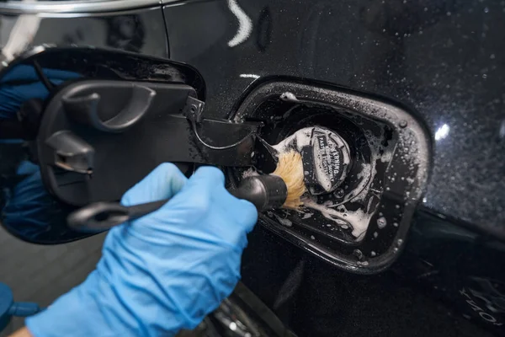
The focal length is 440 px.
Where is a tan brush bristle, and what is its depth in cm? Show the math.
Position in the image: (291, 177)
Endpoints: (288, 152), (295, 208)
Apparent size = sqrt((295 - 288)^2 + (208 - 152)^2) = 56 px
Real size ≈ 5.3 cm
Depth = focal length * real size / apparent size = 440 * 5.3 / 56 = 41.6 cm
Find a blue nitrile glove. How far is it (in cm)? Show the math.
Position in the image: (159, 262)
Endpoints: (34, 336), (235, 198)
Apparent size = sqrt((235 - 34)^2 + (336 - 198)^2) = 244 px
Real size ≈ 18.0 cm
Depth = focal length * real size / apparent size = 440 * 18.0 / 244 = 32.5 cm
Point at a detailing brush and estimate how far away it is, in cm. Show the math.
Position in the image: (247, 189)
Endpoints: (67, 221), (303, 179)
Apparent size = sqrt((303 - 67)^2 + (221 - 179)^2) = 240 px
Real size ≈ 20.0 cm
Depth = focal length * real size / apparent size = 440 * 20.0 / 240 = 36.7 cm
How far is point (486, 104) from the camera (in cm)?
29.4
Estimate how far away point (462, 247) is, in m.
0.30
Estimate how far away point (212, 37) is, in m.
0.43
